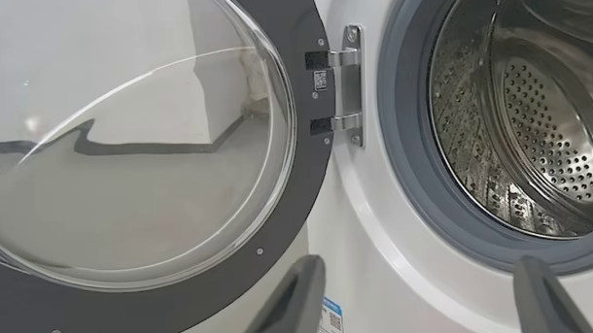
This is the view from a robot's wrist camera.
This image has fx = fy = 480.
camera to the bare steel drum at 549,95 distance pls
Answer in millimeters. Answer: Depth: 712 millimeters.
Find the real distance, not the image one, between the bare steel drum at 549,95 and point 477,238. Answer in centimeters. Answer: Best guess: 36.3 centimeters.
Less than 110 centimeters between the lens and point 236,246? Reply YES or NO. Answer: YES.
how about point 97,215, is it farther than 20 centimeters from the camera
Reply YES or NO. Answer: YES.
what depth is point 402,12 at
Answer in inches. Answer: Estimated at 18.9 inches.
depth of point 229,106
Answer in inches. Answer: Looks like 19.4 inches.
